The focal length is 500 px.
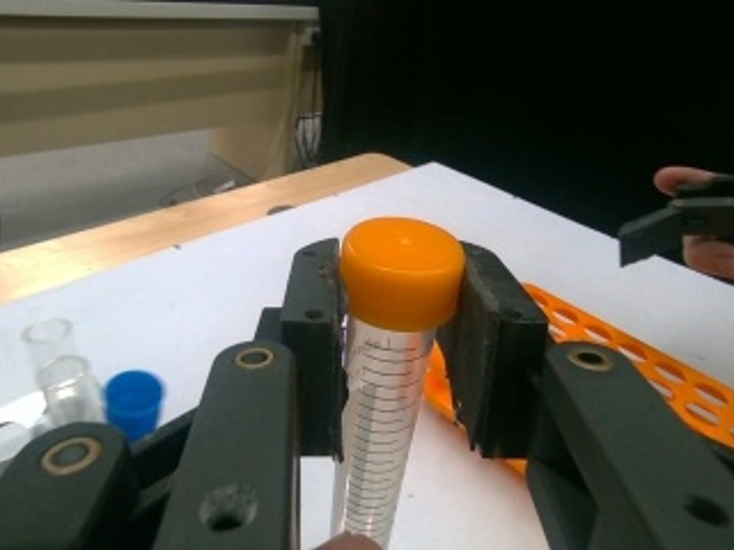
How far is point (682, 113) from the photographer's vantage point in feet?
3.304

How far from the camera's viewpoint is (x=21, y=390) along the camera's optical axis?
0.274 meters

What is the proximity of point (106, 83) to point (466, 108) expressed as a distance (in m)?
1.029

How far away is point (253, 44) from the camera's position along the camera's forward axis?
164.8 cm

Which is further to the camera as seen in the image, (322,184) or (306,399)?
(322,184)

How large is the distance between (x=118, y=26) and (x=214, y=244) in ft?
4.090

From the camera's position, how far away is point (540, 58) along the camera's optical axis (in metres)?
1.182

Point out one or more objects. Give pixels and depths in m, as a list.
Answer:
- blue-capped tube (136, 402): 0.135 m
- orange-capped tube (393, 344): 0.097 m

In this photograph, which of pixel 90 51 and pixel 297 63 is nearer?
pixel 90 51

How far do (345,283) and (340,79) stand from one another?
4.770 ft

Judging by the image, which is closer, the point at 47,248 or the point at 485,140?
the point at 47,248

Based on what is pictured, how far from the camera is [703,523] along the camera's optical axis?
0.157ft

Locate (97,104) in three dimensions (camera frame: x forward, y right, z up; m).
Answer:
(1.395, -0.787, 0.499)

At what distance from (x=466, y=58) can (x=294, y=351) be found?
1.395 metres

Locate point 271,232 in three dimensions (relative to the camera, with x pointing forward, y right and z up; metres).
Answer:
(0.470, -0.091, 0.040)

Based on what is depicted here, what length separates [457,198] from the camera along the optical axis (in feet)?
1.980

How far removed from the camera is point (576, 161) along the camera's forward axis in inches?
46.60

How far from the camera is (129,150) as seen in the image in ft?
7.238
